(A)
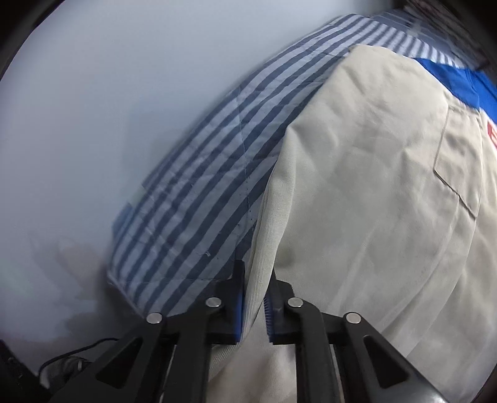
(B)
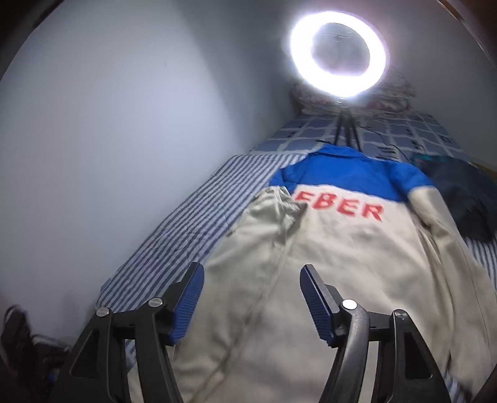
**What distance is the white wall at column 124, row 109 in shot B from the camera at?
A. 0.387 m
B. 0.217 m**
A

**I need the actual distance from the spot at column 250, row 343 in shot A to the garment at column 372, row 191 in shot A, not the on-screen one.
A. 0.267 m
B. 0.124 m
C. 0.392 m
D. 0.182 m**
B

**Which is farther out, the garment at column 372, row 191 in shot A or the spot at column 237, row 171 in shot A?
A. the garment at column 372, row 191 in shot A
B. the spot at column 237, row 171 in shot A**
B

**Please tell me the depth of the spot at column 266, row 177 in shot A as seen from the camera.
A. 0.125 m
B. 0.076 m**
A

